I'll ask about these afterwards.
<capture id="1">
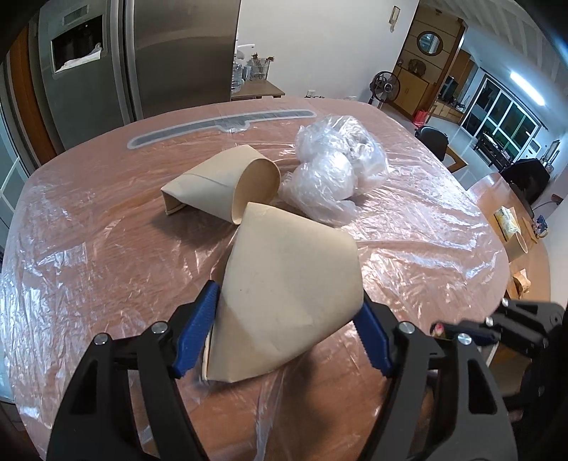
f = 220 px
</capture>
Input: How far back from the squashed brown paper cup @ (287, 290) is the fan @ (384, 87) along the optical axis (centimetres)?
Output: 157.2cm.
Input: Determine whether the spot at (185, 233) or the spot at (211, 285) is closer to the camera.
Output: The spot at (211, 285).
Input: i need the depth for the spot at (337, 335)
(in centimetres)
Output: 13.0cm.
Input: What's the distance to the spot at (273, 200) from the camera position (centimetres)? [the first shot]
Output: 18.3cm.
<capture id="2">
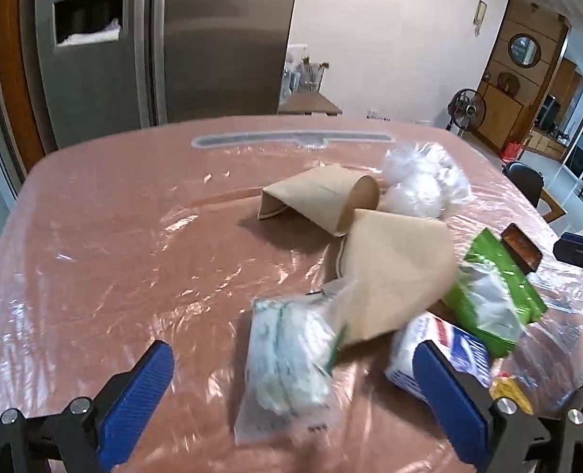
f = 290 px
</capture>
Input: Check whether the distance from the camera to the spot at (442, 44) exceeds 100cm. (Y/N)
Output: Y.
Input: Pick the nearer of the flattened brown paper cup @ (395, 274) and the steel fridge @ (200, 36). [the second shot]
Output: The flattened brown paper cup.
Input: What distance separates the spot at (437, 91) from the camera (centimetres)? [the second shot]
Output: 199.6cm.
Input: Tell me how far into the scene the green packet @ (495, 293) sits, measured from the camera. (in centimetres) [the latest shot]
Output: 16.2cm.
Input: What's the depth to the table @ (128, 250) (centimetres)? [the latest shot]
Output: 18.6cm.
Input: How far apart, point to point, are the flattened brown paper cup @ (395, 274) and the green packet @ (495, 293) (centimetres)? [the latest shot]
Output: 8.1cm.
